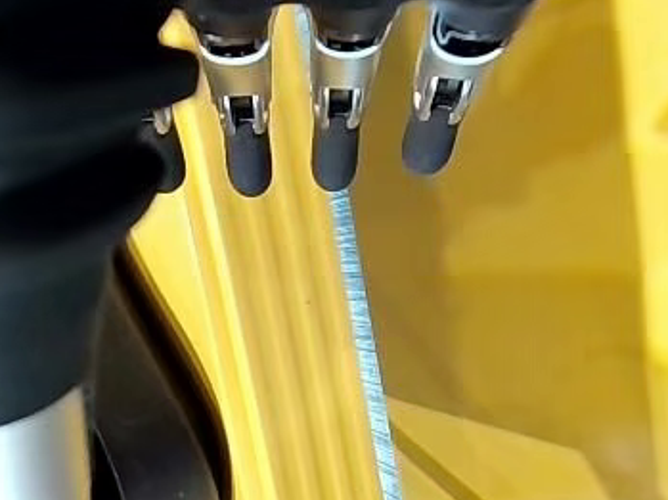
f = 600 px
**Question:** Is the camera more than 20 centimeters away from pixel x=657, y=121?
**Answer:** Yep

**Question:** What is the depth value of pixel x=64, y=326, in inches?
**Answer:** 2.5 inches

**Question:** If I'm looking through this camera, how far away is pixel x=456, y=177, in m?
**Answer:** 0.513 meters

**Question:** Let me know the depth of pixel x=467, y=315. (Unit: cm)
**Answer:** 54.0 centimeters

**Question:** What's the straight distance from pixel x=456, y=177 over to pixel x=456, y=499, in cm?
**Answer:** 33.2 centimeters

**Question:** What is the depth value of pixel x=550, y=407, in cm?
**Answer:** 48.3 centimeters

